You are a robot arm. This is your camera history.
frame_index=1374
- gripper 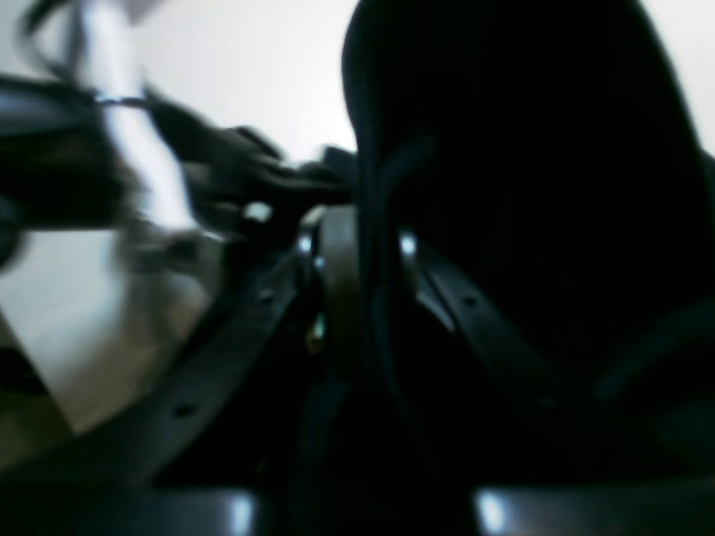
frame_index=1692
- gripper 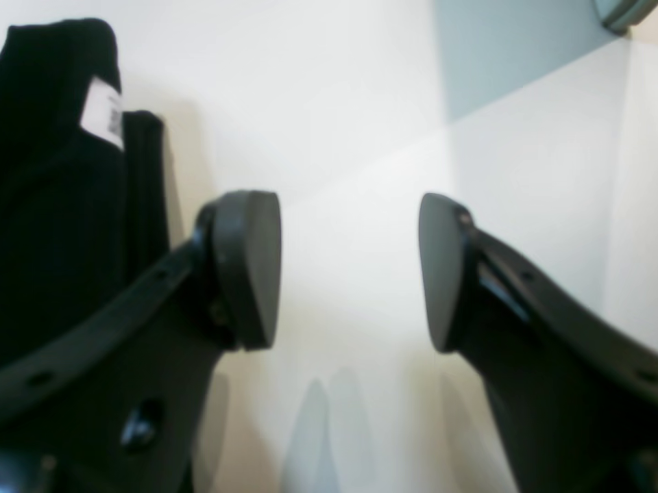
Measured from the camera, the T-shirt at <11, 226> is one hundred sixty-three millimetres away.
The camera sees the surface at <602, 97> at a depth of two hundred fifty-one millimetres.
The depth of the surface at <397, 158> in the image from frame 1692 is two hundred twenty-one millimetres.
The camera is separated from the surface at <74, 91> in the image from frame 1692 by one hundred sixty-two millimetres.
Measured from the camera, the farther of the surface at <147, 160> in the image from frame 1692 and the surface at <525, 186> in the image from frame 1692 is the surface at <525, 186> in the image from frame 1692.
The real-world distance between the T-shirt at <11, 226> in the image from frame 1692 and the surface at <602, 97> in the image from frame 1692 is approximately three hundred forty-nine millimetres.
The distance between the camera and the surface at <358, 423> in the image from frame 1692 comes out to one hundred eighty-one millimetres.
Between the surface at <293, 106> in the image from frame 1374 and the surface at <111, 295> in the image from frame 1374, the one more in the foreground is the surface at <111, 295> in the image from frame 1374.
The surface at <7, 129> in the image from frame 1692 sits one hundred sixty-seven millimetres from the camera.
